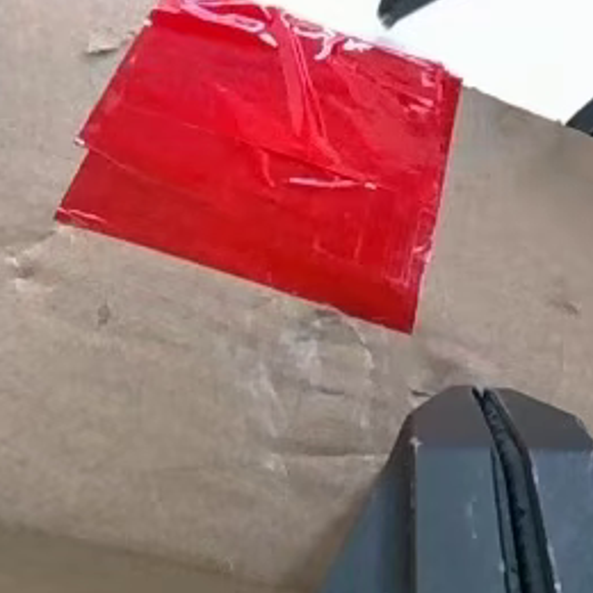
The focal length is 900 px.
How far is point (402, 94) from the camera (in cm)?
14.2
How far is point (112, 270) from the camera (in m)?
0.105
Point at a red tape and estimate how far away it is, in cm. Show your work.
Location: (267, 149)
Edges: (104, 93), (439, 201)
Apparent size = sqrt((439 - 104)^2 + (201 - 93)^2) = 352 px
Actual size ≈ 4.8 cm
Distance from the camera = focal length * actual size / apparent size = 900 * 4.8 / 352 = 12.3 cm
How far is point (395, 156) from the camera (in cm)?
13.3
